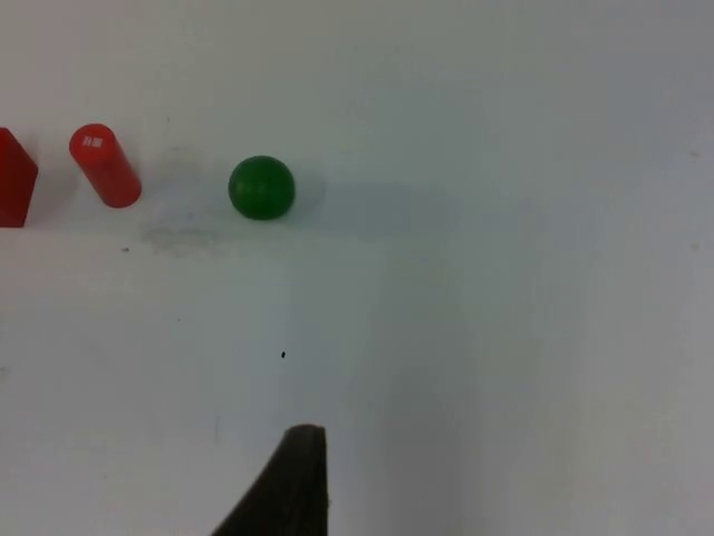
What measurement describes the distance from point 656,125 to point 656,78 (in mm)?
45

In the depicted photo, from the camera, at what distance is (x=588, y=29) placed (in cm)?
55.1

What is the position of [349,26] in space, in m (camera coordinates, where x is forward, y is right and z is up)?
(0.547, -0.005, 0.209)

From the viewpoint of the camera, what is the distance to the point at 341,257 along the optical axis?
46.6 centimetres

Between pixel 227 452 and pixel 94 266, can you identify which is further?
pixel 94 266

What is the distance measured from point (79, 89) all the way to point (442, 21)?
286 mm

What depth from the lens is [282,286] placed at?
1.496 feet

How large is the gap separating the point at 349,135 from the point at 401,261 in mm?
109

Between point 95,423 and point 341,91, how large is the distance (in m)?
0.29

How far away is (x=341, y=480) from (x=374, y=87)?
0.29 meters

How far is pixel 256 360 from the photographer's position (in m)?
0.43

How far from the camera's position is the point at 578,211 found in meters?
0.48

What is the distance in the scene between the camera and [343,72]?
52.8 cm

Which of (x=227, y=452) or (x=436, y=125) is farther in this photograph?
(x=436, y=125)

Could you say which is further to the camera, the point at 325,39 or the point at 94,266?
the point at 325,39

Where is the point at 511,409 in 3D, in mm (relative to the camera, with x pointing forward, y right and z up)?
(426, 97, -76)

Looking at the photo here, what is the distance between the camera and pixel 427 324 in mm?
448

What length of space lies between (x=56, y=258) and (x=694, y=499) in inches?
16.94

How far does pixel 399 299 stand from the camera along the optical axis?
0.45 m

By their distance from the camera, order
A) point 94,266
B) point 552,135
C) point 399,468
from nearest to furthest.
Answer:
point 399,468
point 94,266
point 552,135

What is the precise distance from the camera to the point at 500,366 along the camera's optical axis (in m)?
0.44

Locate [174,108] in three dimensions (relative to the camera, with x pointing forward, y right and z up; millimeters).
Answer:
(511, -135, 133)

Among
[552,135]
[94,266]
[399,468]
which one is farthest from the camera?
[552,135]
